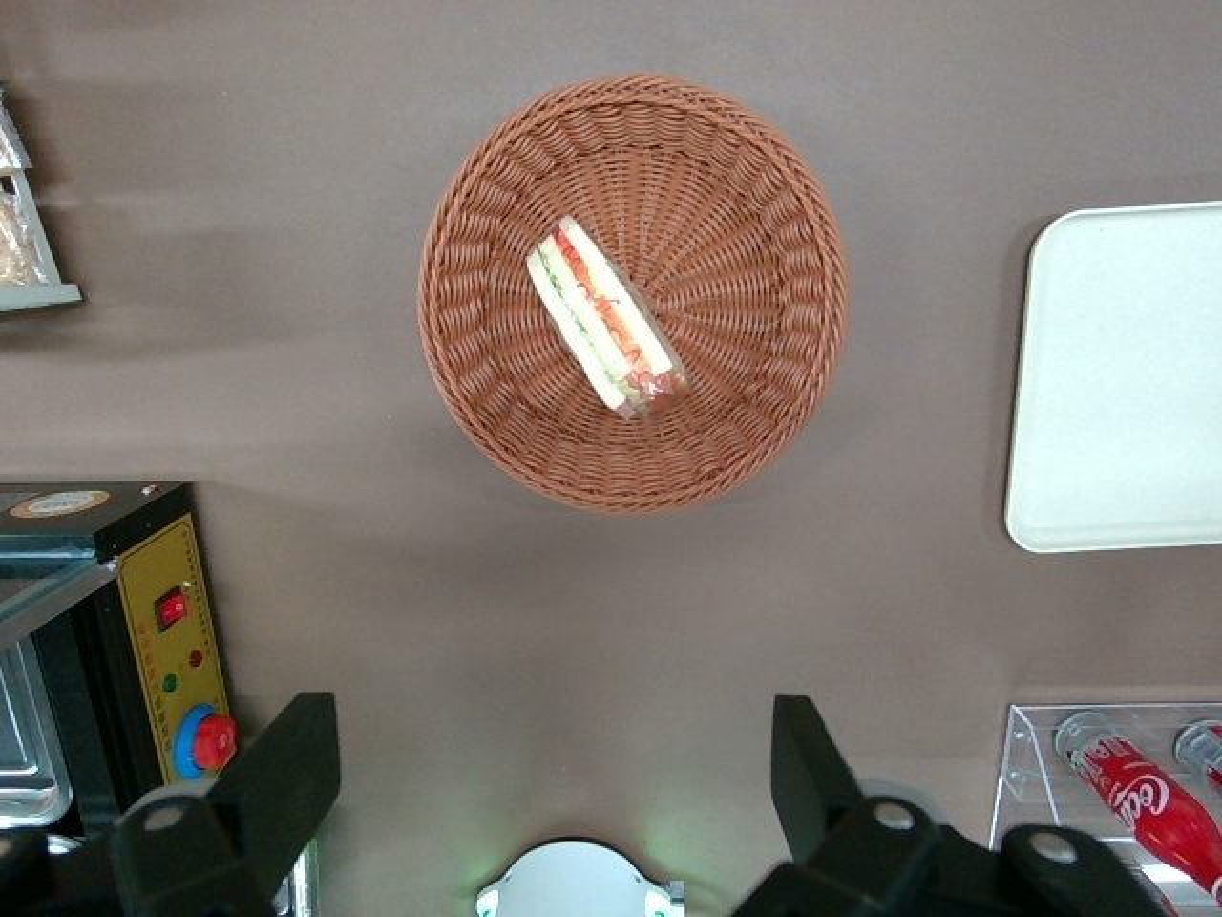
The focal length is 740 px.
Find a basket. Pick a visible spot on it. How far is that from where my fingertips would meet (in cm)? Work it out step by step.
Where the fingertips would meet: pixel (561, 706), depth ≈ 16.3 cm
Basket: pixel (690, 190), depth ≈ 51.8 cm
Forward = object depth - fingertip depth = 51.8 - 16.3 = 35.5 cm
Right of the fingertips ≈ 6.4 cm
Down from the fingertips ≈ -24.8 cm
Distance = sqrt(forward^2 + right^2 + down^2) = sqrt(35.5^2 + 6.4^2 + (-24.8)^2) = 43.8 cm
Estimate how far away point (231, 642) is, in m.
0.647
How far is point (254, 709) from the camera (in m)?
0.666
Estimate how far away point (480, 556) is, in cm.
61.9
